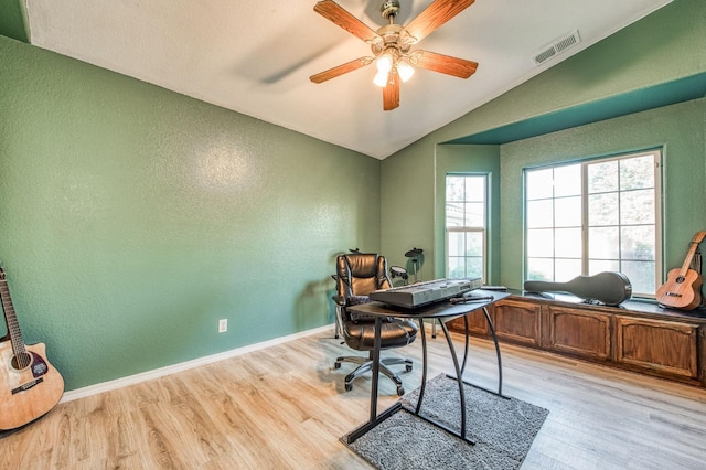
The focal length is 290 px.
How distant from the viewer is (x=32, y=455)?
1.57m

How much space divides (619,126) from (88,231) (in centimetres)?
496

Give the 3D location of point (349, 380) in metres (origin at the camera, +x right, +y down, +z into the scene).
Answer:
(-0.03, 1.14, 2.24)

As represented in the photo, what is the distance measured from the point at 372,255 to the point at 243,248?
136 cm

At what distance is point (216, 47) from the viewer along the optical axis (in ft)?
7.16

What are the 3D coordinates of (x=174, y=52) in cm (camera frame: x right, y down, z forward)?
(-135, -139, 217)

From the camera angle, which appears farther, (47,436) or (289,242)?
(289,242)

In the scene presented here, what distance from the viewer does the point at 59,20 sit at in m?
1.86

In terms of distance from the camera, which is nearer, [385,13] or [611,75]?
[385,13]

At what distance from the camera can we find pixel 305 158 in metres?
3.53

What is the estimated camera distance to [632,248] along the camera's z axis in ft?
9.77

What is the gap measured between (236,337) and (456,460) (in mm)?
2258

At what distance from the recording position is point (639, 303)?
2.75 m

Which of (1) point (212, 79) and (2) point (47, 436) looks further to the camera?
(1) point (212, 79)

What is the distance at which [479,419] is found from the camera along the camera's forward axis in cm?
186

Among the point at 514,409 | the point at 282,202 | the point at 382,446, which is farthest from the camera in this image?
the point at 282,202

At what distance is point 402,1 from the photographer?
2.00 meters

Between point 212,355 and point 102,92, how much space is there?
243cm

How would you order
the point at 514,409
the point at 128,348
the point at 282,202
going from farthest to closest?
the point at 282,202, the point at 128,348, the point at 514,409

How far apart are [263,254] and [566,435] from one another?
9.40ft

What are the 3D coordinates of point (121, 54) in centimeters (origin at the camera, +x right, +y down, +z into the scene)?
(-173, -135, 214)

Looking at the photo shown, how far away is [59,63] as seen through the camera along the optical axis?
2076 mm

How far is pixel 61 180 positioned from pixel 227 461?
2255 millimetres
